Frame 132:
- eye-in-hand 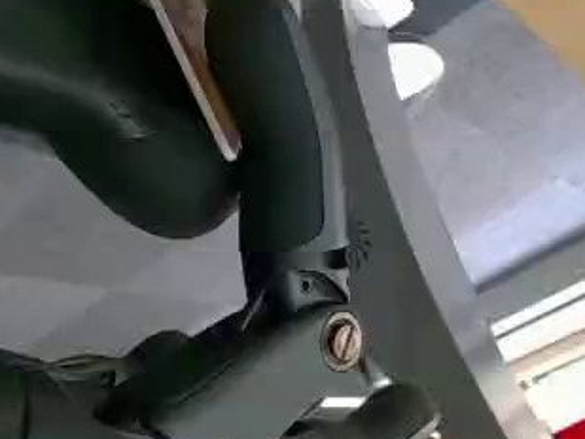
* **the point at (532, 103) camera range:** 2.2 m.
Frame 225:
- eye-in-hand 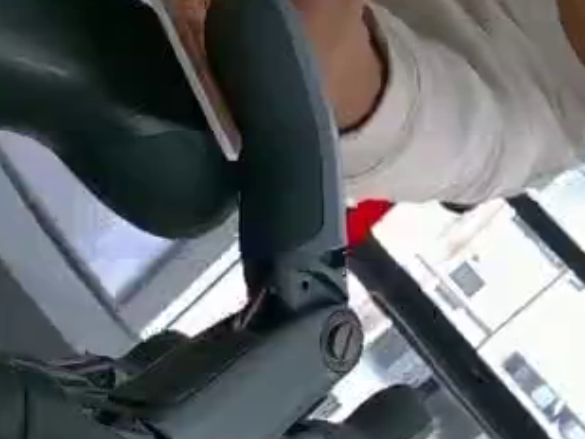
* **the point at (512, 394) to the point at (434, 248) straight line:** 0.7 m.
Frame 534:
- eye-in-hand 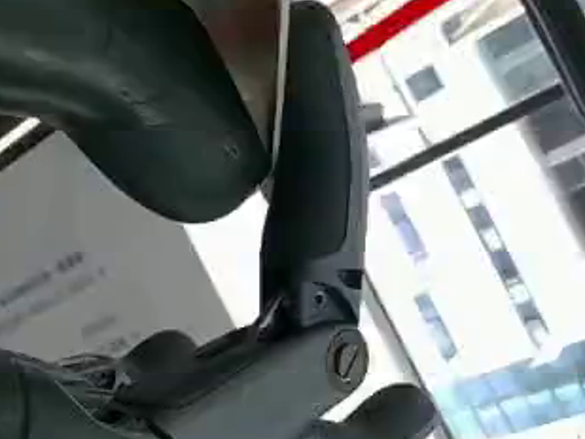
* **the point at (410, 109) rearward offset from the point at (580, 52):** 0.7 m.
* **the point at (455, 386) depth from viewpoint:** 4.2 m.
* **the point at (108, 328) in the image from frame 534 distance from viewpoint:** 3.9 m.
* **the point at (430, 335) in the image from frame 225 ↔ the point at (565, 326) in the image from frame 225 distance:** 0.5 m.
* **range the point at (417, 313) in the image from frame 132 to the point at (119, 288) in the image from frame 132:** 1.4 m.
